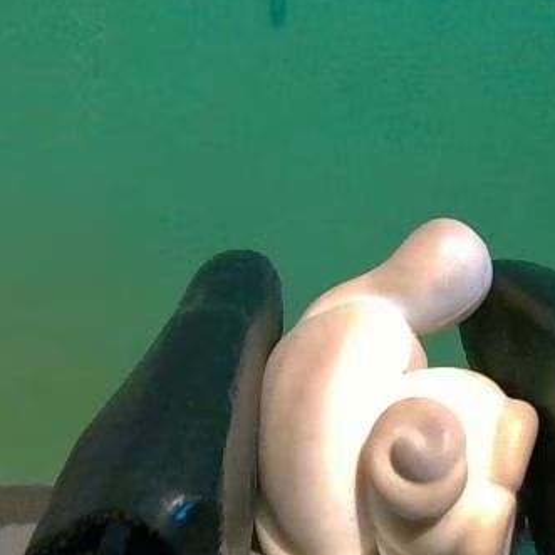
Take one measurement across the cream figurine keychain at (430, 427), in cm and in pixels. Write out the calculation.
Physical size ≈ 3.2 cm
Edge pixels: (260, 427), (535, 427)
Size in the image = 535 - 260 = 275 px
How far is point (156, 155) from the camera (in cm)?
24.2
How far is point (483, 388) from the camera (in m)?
0.08
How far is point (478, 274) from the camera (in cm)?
9.0
